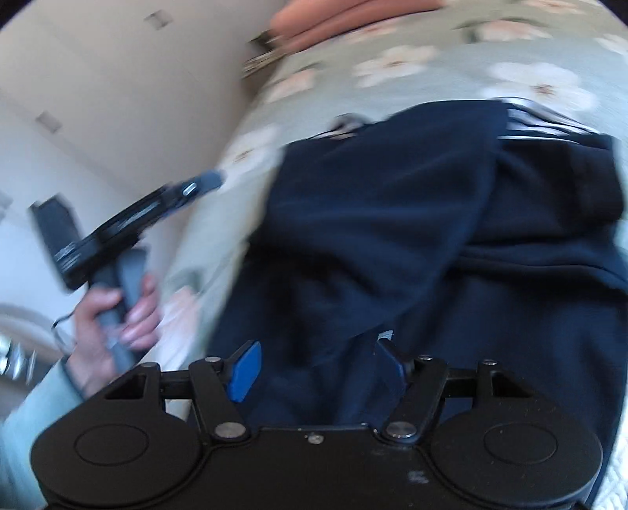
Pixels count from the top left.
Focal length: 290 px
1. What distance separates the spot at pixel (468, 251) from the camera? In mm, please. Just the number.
256
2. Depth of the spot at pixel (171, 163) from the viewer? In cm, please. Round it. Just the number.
123
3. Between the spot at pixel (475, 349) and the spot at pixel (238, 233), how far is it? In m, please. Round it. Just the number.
0.43
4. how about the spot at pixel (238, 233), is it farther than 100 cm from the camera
no
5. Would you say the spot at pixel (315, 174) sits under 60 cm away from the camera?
yes
